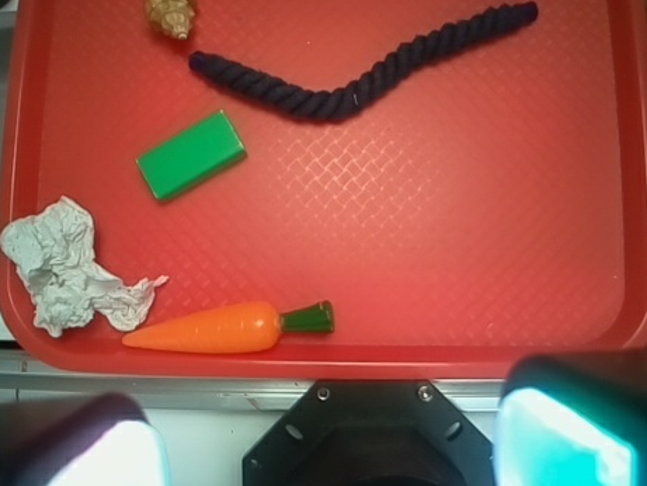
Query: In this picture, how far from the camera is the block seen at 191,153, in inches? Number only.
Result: 11.0
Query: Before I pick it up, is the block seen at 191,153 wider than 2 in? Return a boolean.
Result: False
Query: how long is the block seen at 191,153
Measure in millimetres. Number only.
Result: 62
